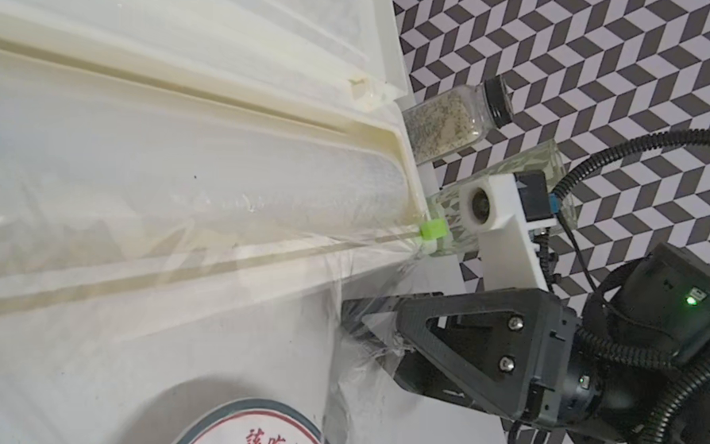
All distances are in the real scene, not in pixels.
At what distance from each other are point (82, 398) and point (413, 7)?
27.81 inches

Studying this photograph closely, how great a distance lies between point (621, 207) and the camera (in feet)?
2.37

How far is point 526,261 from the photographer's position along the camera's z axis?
353mm

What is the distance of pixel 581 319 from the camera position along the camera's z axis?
1.144 feet

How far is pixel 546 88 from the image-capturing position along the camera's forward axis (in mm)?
733

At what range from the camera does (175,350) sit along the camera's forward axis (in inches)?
9.28

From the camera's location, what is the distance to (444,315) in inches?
13.21

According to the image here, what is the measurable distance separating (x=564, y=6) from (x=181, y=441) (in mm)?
678

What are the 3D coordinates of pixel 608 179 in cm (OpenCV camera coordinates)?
(29.3, -4.5, 72.6)

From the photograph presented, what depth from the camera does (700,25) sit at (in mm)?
678

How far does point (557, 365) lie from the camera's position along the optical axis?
1.064 ft

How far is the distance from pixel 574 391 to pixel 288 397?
6.44 inches

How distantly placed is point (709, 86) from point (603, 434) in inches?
18.43

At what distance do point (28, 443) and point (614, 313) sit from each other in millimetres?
326

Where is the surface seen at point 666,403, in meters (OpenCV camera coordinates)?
(0.167, 0.096, 0.331)

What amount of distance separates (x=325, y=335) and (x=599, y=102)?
0.50 metres

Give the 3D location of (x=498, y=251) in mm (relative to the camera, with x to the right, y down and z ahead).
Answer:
(85, 19, 360)

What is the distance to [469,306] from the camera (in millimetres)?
334
